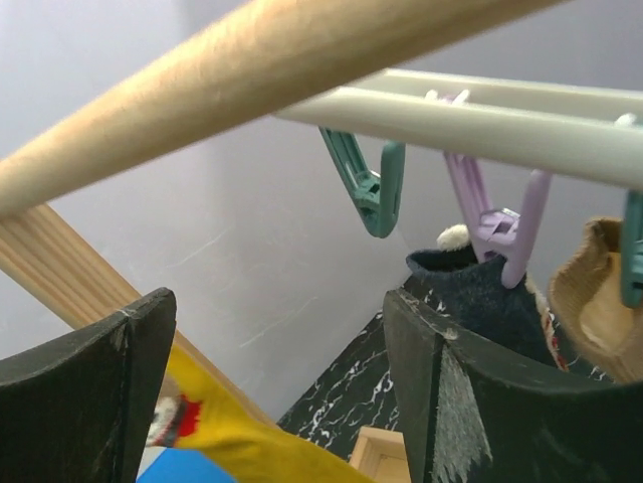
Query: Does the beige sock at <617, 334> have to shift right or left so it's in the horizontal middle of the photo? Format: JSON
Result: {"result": "left"}
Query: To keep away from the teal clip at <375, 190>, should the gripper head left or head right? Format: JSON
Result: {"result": "left"}
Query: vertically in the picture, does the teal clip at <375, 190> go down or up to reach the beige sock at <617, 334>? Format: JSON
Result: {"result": "down"}
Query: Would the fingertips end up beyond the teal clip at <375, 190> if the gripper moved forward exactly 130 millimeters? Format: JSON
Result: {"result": true}
